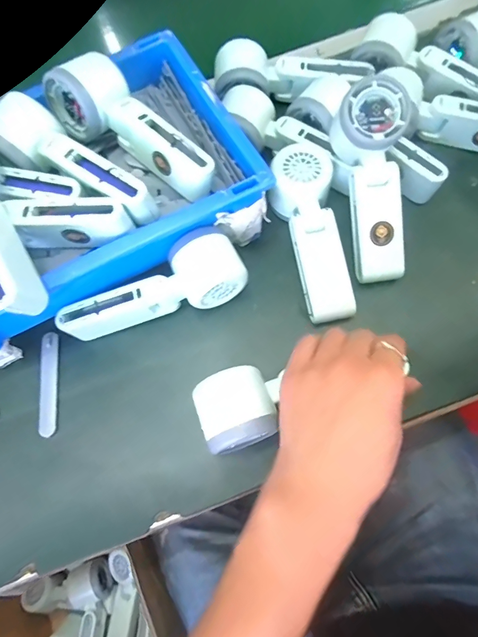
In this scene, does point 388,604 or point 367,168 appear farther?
point 388,604

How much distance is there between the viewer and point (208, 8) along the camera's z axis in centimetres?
196.5

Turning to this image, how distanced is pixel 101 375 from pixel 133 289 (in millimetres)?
88

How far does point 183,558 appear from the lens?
504 millimetres

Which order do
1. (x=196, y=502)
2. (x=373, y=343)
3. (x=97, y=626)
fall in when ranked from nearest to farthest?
1. (x=373, y=343)
2. (x=196, y=502)
3. (x=97, y=626)

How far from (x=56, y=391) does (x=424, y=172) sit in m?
0.399

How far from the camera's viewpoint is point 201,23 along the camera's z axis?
6.616 ft

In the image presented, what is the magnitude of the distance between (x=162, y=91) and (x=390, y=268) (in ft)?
0.953

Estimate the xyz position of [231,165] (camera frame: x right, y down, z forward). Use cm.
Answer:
(-0.7, -13.8, 35.0)

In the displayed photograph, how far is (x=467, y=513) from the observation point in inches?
17.14

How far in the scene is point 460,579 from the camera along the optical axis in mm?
409

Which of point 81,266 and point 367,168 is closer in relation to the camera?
point 81,266

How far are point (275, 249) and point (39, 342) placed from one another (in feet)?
0.801

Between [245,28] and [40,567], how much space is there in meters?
2.484

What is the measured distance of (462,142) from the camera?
404mm

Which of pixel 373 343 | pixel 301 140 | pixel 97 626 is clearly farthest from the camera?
pixel 97 626

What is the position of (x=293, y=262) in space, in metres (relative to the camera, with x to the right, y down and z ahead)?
(0.052, -0.053, 0.369)

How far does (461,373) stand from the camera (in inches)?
13.72

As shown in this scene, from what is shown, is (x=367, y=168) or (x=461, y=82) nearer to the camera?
(x=367, y=168)

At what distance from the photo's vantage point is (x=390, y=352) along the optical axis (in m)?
0.266

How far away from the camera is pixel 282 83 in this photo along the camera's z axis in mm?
427

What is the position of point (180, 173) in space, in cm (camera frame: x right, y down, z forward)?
(-5.0, -12.5, 33.5)

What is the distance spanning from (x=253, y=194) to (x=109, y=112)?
0.148 m
